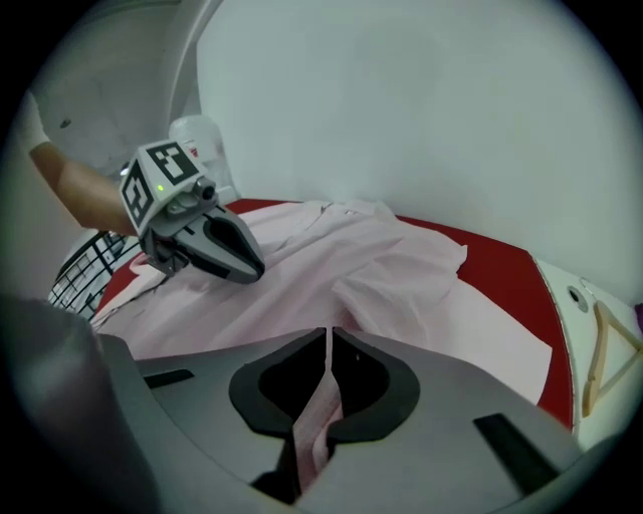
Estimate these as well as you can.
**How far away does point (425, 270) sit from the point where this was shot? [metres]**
Roughly 0.15 m from the viewpoint.

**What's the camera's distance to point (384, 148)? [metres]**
0.29 m.

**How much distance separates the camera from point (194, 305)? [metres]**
I'd say 0.17 m.

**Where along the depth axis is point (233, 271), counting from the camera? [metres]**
I'd estimate 0.15 m.

